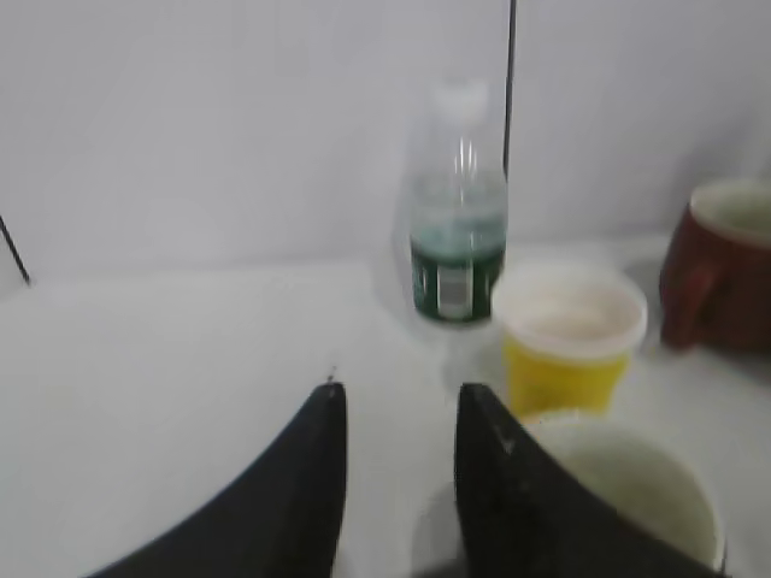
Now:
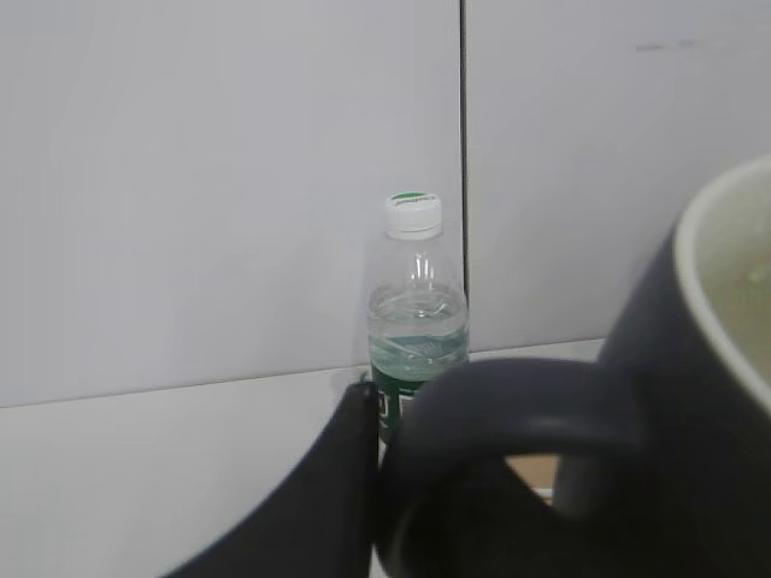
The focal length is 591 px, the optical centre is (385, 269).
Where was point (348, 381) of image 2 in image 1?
[387, 264]
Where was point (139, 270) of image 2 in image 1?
[191, 151]
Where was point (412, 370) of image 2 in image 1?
[452, 249]
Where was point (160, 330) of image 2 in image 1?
[212, 211]
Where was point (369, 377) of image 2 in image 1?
[408, 258]
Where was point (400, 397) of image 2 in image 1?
[438, 274]
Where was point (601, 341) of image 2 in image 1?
[636, 234]
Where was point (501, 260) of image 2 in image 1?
[542, 151]
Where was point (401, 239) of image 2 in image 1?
[447, 120]
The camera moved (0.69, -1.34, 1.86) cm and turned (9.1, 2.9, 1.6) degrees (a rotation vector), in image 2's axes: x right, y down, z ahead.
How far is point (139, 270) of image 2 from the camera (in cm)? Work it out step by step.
Same point in image 1: (191, 151)
Lens distortion: small
With the camera's turn undone = (191, 151) rotated by (-9.1, -2.9, -1.6) degrees = (159, 251)
Parallax in x = 159 − 139 = 20 px
Pixels from centre = 159 − 385 = -226 px
Depth = (focal length × move right − pixels from centre × move ahead) / parallax = (591 × 0.69 − (-226) × 1.86) / 20 = (407.79 − (-420.36)) / 20 = 828.15 / 20 = 41.4 cm
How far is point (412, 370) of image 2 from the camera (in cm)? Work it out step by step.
Same point in image 1: (452, 249)
Lens distortion: small
With the camera's turn undone = (452, 249) rotated by (-9.1, -2.9, -1.6) degrees = (423, 342)
Parallax in y = 342 − 370 = -28 px
Pixels from centre = 342 − 269 = 73 px
Depth = (focal length × move down − pixels from centre × move ahead) / parallax = (591 × (-1.34) − 73 × 1.86) / (-28) = (-791.94 − 135.78) / (-28) = -927.72 / (-28) = 33.1 cm
